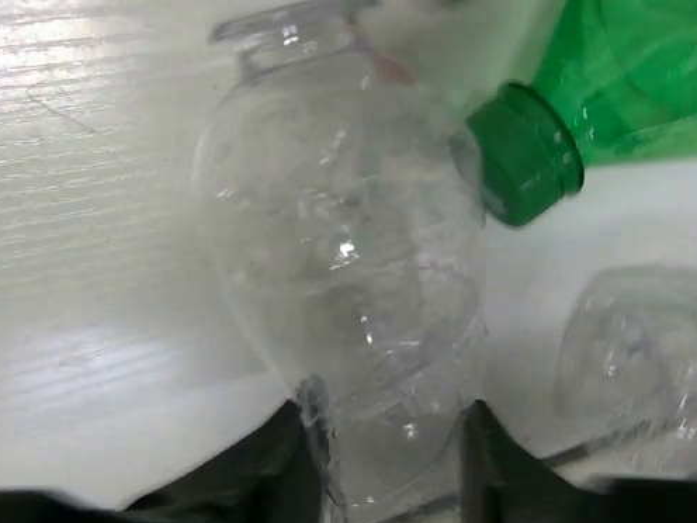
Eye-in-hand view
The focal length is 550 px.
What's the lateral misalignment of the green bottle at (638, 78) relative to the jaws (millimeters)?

right: 55 mm

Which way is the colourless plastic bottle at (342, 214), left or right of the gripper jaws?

left

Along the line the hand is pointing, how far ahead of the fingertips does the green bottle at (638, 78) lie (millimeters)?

43 mm

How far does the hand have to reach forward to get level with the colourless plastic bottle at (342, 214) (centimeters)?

3.5 cm

